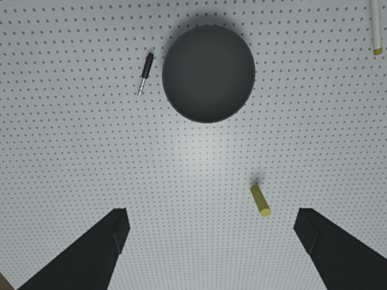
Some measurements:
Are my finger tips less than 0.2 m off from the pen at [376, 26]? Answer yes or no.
no
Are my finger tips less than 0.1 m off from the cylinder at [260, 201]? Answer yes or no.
no
